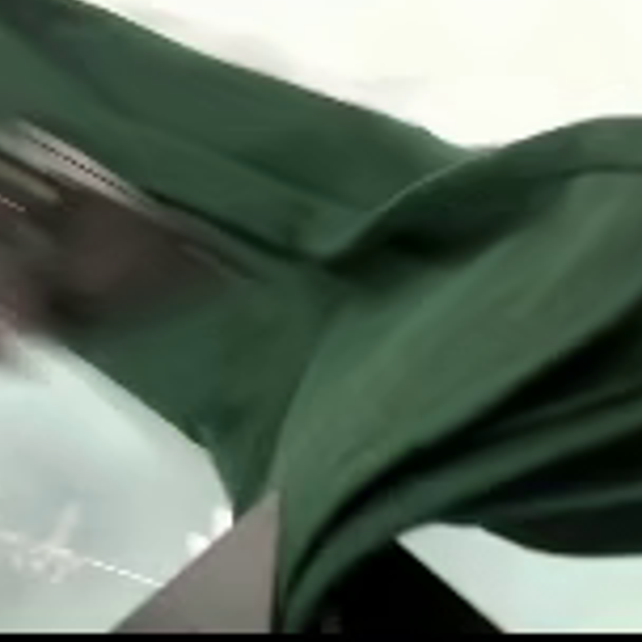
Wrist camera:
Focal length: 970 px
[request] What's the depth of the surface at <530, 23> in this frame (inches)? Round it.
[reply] Around 17in.
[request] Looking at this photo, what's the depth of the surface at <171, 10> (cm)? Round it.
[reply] Maybe 51cm.
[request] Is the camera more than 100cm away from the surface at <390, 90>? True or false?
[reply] false
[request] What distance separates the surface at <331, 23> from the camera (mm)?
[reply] Maybe 466mm.
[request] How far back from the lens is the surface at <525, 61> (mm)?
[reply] The camera is 421mm from the surface at <525, 61>.
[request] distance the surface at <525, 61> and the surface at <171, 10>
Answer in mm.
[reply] About 198mm.
